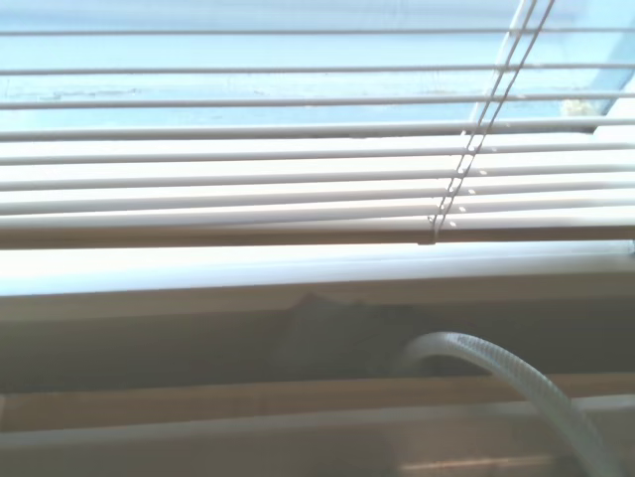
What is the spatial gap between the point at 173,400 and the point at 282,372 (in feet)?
0.51

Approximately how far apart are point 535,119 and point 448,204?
7.5cm

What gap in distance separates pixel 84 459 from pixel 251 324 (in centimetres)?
18.1

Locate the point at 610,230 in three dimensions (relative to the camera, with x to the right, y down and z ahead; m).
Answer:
(0.207, -0.009, 0.436)

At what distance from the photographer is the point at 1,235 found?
36.7 centimetres

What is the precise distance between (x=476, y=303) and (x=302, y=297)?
0.13 m

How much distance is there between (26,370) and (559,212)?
0.40 metres

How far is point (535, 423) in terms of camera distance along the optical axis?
28.2 centimetres

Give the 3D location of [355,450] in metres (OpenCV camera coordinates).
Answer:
(0.013, 0.094, 0.270)

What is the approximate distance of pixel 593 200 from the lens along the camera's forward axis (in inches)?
16.29

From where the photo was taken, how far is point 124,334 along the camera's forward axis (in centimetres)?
43.1

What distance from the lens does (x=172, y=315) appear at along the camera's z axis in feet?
1.40

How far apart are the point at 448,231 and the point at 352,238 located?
0.225 ft

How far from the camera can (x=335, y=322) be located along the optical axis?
439 mm

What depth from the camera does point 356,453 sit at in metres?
0.27

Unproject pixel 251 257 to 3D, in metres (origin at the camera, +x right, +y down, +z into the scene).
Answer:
(-0.054, 0.012, 0.430)

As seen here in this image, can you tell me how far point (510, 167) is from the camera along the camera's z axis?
39.2 centimetres

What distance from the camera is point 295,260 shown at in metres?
0.44
